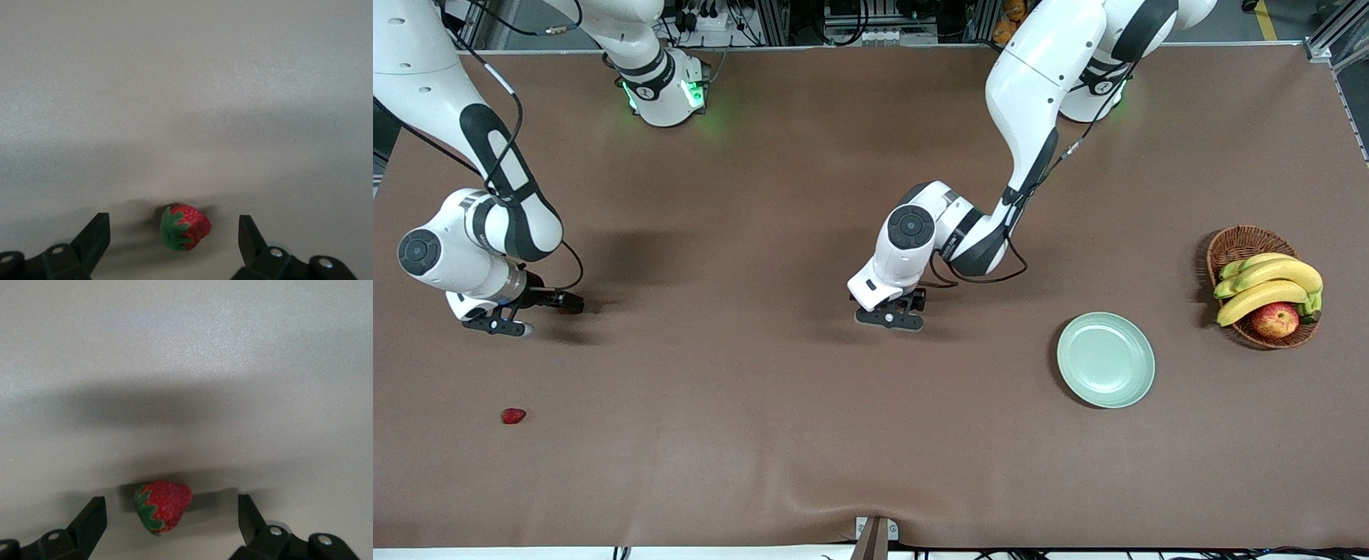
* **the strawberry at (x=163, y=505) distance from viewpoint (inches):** 5.2
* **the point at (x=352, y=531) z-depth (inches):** 6.3
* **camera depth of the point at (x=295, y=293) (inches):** 5.1
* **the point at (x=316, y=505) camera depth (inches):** 6.2
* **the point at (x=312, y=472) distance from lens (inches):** 6.0
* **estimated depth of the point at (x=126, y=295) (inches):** 5.1
